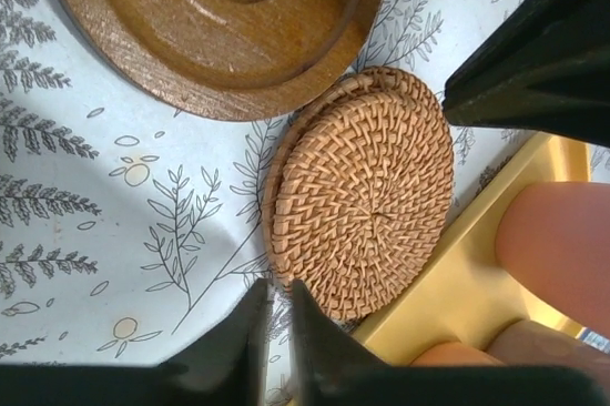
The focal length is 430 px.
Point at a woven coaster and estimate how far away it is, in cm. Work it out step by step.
Location: (363, 200)
Endpoints: (341, 318), (380, 92)
Span in the image = sqrt((380 - 341)^2 + (318 - 92)^2) = 229 px
Actual span: about 9.5 cm
Depth = focal length * actual span / span in the image = 430 * 9.5 / 229 = 17.8 cm
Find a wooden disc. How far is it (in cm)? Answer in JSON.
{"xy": [230, 39], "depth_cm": 12.9}
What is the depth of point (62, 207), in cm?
12.8
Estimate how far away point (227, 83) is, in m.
0.131
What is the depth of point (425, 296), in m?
0.242
